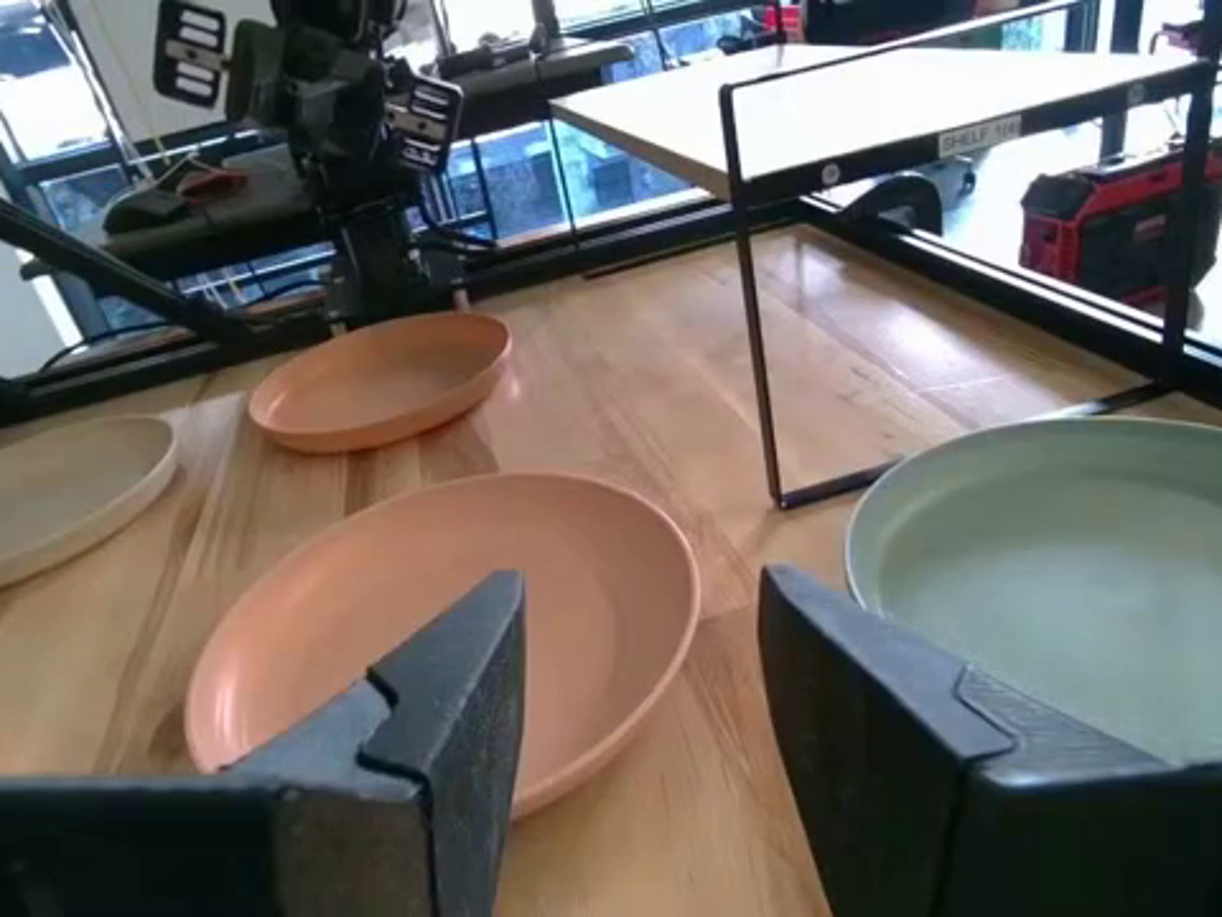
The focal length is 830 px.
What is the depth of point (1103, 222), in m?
2.09
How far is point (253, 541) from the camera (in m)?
0.45
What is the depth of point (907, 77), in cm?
40.9
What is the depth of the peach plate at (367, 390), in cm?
56.1
